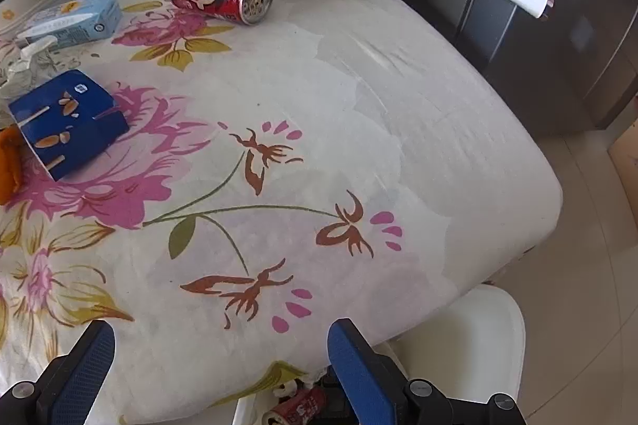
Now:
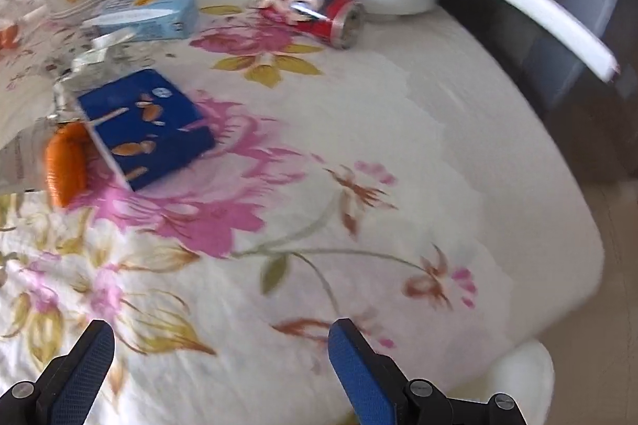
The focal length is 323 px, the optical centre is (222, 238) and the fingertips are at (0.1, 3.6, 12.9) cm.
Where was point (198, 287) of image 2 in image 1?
[113, 258]
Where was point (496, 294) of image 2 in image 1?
[428, 236]
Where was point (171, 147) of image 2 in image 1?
[86, 134]
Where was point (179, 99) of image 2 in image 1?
[96, 91]
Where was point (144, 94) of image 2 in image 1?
[66, 92]
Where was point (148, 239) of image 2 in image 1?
[70, 221]
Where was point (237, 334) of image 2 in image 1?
[149, 298]
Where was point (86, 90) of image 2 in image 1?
[16, 97]
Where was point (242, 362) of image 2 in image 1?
[156, 326]
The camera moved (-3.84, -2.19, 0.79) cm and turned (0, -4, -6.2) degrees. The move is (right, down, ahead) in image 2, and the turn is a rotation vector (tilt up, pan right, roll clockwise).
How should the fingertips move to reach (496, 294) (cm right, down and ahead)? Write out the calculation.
Same point in image 1: (428, 236)
Lens distortion: too large to triangulate
Depth by eye: about 14.0 cm
Right of the camera: about 16.6 cm
Down from the camera: about 3.4 cm
From the fingertips = (right, down, depth) - fingertips = (16.6, 3.4, 14.0) - (0.1, 3.6, 12.9) = (16.5, -0.2, 1.1) cm
Between the fingers? no
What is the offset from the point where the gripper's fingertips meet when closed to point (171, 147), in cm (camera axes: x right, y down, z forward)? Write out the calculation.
Same point in image 1: (86, 134)
Lens distortion: too large to triangulate
Depth by eye: about 19.7 cm
Right of the camera: about -3.2 cm
Down from the camera: about -5.8 cm
From the fingertips = (right, down, depth) - fingertips = (-3.2, -5.8, 19.7) - (0.1, 3.6, 12.9) = (-3.3, -9.4, 6.8) cm
Between the fingers? no
